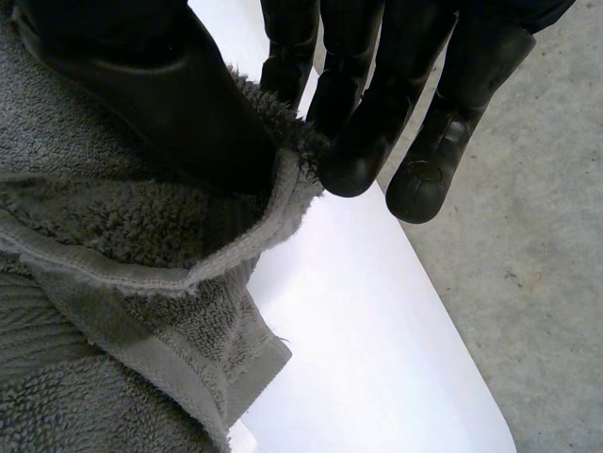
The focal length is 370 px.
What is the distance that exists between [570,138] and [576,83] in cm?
6.7

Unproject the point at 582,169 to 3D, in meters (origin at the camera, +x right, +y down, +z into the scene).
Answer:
(0.364, -0.069, 0.470)

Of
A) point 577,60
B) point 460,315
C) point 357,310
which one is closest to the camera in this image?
point 357,310

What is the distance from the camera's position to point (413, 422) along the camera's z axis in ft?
1.120

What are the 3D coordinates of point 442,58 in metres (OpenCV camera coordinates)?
(0.204, -0.234, 0.522)

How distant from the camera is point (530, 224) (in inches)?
19.98

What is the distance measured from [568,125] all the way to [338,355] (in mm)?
424

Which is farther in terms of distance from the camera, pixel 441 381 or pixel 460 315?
pixel 460 315

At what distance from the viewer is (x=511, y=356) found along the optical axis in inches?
21.58

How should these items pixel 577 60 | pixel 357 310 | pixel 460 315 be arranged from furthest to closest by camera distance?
pixel 460 315
pixel 577 60
pixel 357 310

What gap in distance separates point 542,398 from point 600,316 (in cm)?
14.9

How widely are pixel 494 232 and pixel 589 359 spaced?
0.209 meters

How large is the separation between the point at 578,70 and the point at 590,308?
1.009 ft

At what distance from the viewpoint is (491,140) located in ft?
1.683

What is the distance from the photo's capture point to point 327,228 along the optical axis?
392mm

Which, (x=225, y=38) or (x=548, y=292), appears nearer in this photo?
(x=225, y=38)

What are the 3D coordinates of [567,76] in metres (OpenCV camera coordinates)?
(0.338, -0.184, 0.461)

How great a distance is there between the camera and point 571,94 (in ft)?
1.517

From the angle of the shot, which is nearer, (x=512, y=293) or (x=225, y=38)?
(x=225, y=38)

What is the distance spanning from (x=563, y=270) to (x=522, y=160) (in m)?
0.158

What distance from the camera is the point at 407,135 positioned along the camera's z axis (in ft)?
1.845

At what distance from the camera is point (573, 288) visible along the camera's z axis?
49.6 centimetres

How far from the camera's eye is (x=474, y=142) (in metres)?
0.524
